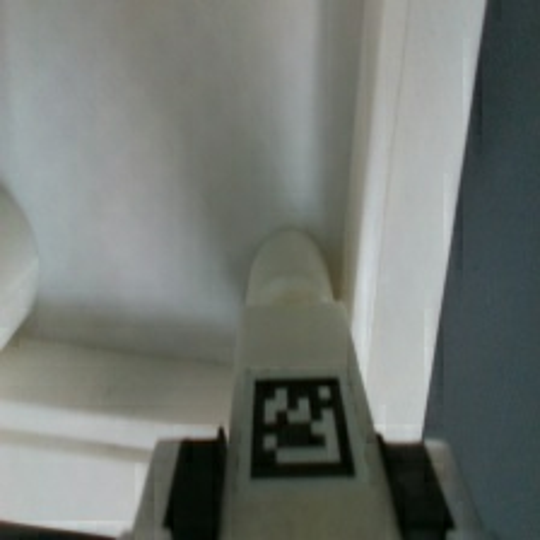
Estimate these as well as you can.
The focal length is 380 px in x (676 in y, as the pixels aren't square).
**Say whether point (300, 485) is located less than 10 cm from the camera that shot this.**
yes

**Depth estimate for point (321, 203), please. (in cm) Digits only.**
14.7

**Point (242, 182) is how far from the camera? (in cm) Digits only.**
14.6

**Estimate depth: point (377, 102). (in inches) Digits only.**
4.4

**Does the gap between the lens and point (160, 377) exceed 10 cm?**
yes

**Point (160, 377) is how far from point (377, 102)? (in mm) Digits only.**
101

